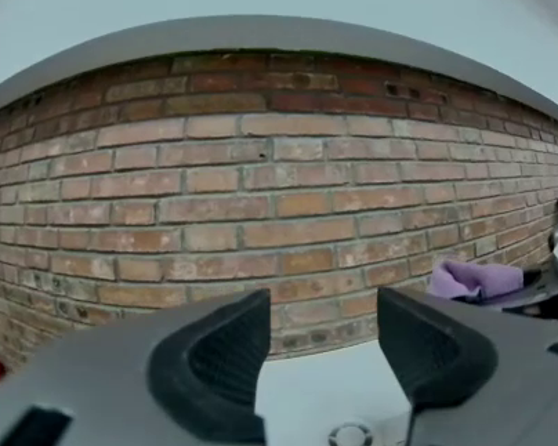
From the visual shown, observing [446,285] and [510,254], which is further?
[510,254]

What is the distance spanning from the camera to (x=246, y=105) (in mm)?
413

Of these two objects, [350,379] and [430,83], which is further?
[430,83]

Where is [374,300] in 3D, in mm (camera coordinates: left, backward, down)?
(-208, -429, 182)

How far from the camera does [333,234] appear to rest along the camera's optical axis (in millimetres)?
424

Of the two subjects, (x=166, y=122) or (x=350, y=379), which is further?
(x=166, y=122)

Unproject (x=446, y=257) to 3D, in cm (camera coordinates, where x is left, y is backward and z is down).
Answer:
(-42.4, -43.0, 10.6)

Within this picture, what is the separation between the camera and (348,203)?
42.3 cm

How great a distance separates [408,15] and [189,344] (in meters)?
0.63

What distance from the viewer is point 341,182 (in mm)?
421

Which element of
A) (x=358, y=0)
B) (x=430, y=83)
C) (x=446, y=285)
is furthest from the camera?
(x=430, y=83)

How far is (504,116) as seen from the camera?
0.42m

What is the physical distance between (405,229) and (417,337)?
1.443 ft

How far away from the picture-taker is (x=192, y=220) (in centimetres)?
41.8

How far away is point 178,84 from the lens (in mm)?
408

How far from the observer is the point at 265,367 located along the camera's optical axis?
1.325 ft

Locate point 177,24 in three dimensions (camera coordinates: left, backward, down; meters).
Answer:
(0.215, -0.279, -0.359)

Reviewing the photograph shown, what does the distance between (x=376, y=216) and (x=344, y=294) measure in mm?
187

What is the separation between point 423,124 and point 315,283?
48.6cm

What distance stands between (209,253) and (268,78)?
0.40 metres

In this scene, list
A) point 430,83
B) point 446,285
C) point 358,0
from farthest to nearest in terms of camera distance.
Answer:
point 430,83 > point 358,0 > point 446,285

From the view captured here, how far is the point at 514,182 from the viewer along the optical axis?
16.89 inches

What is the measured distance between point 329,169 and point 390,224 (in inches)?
7.41
